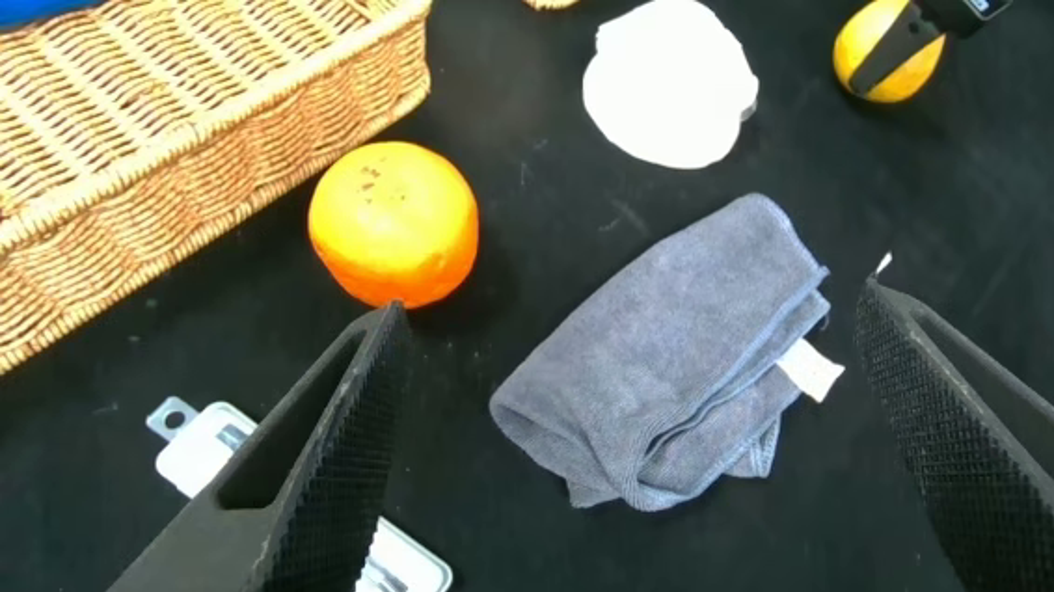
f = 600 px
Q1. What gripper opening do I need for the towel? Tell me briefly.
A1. 12.0 cm

